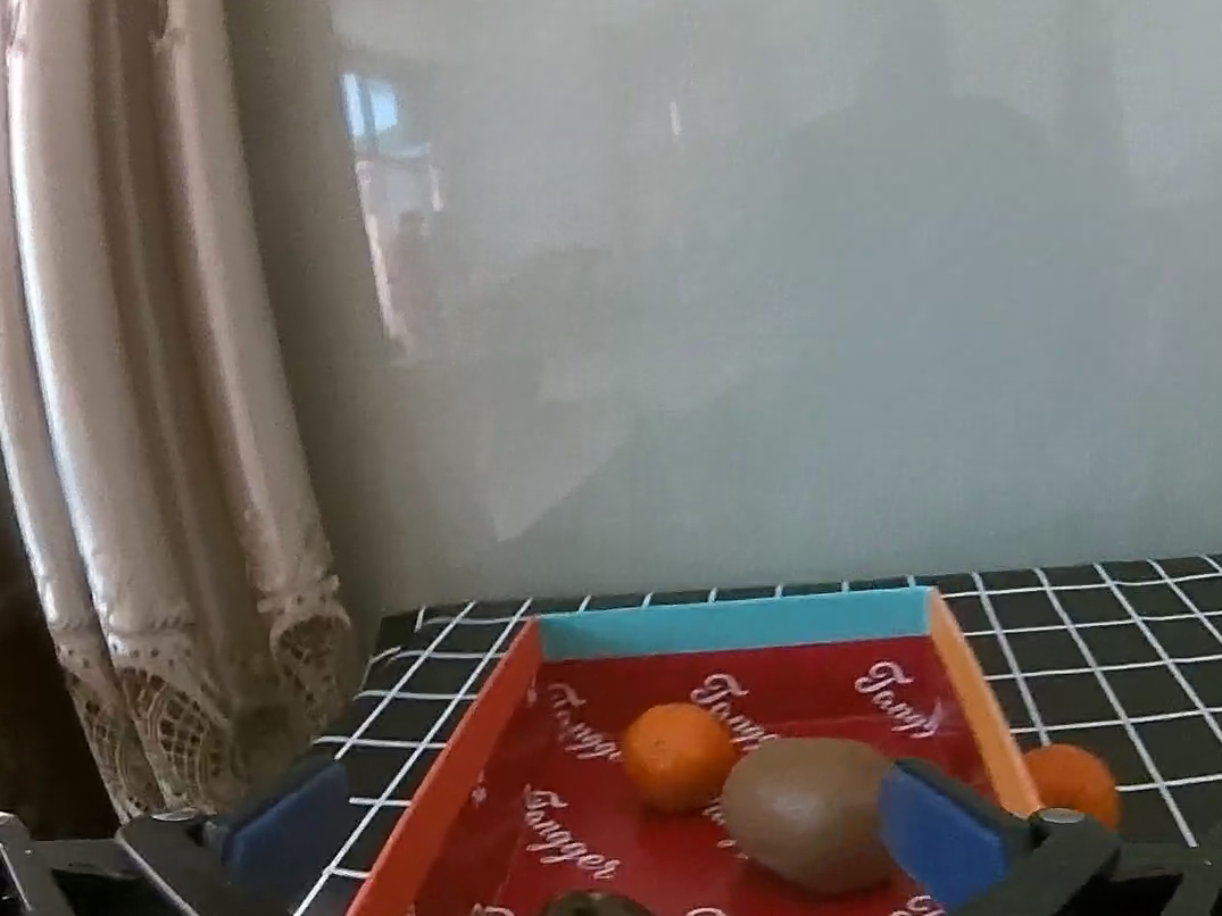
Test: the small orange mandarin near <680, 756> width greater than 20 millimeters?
yep
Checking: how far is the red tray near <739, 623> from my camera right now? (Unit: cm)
around 34.6 centimeters
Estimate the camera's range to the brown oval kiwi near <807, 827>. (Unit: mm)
around 235 millimeters
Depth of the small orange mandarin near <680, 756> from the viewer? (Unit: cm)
around 29.1 centimeters
